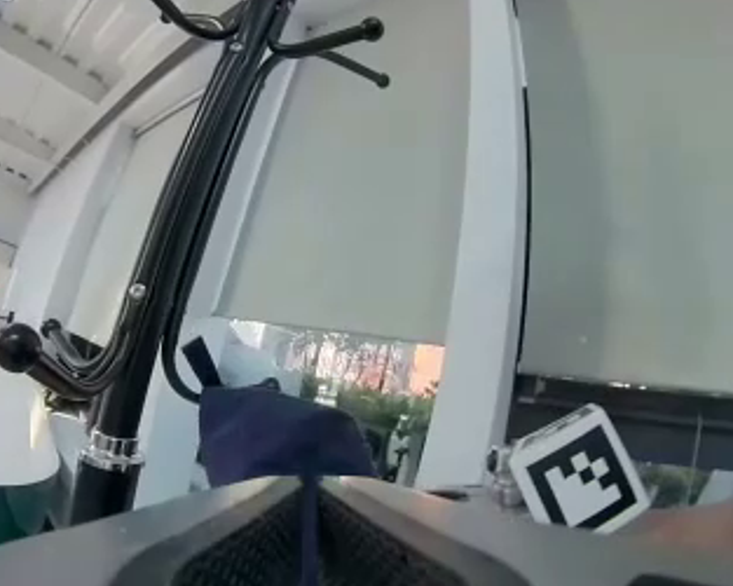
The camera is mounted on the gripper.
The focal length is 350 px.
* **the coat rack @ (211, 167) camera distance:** 27 cm
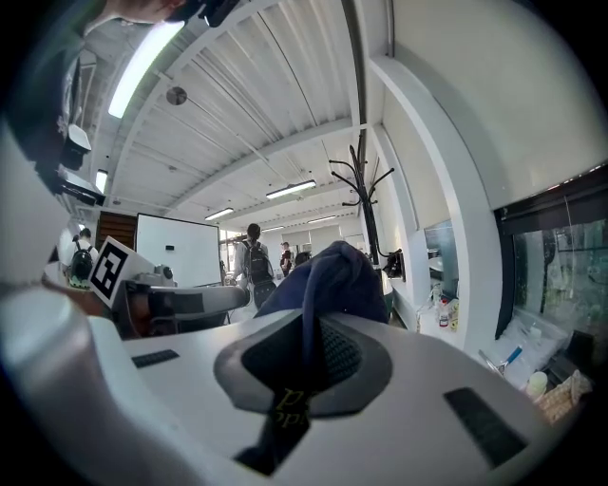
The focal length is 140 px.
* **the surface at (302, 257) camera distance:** 186 cm
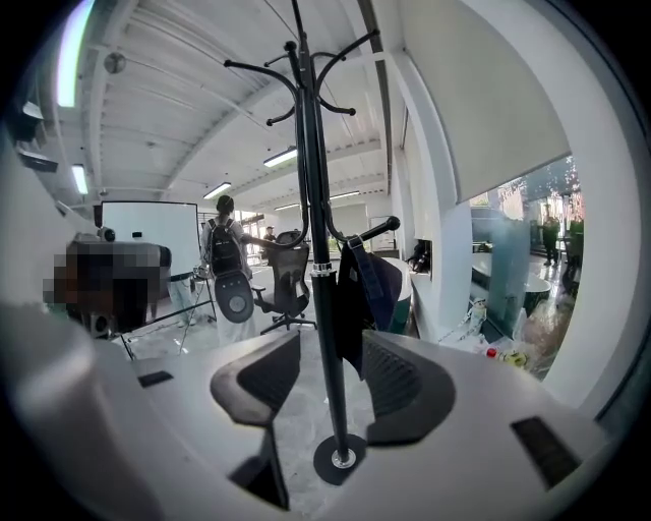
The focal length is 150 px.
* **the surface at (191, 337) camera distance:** 160 cm
